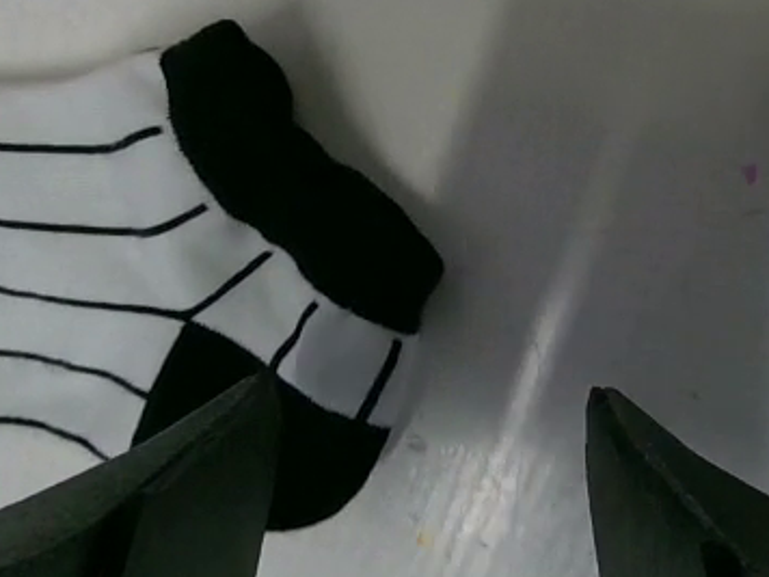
(1) How far the fingers are from the black fabric at (x=351, y=240)? (Unit: centimeters) Reply in plain English.
Solution: The gap from the gripper tips to the black fabric at (x=351, y=240) is around 3.2 cm.
(2) depth from camera for the sock at (x=63, y=258)
(Unit: centimeters) Reply in plain English.
Solution: The sock at (x=63, y=258) sits 17.7 cm from the camera.
(3) Lateral shift needed to align the end effector with the sock at (x=63, y=258)? (Unit: centimeters) Reply in plain English.
Solution: In the left-right direction, the sock at (x=63, y=258) is displaced from the claw by 7.9 cm to the left.
